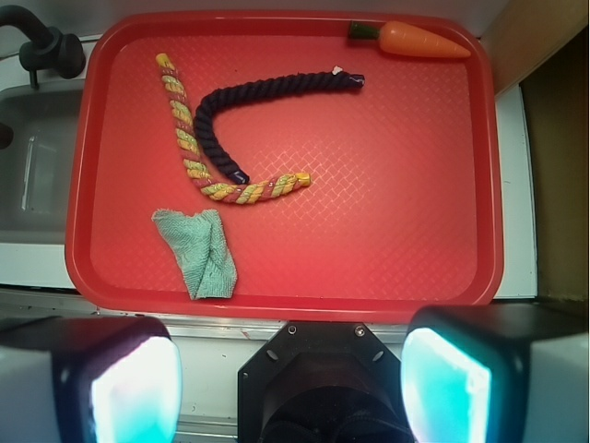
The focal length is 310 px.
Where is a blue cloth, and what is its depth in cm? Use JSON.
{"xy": [201, 251], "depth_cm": 25.9}
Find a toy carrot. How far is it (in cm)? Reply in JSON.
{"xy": [419, 40], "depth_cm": 27.5}
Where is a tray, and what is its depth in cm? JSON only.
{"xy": [387, 185], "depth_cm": 27.7}
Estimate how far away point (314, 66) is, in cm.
28.7
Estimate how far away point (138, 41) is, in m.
0.292
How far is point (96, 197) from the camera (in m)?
0.279
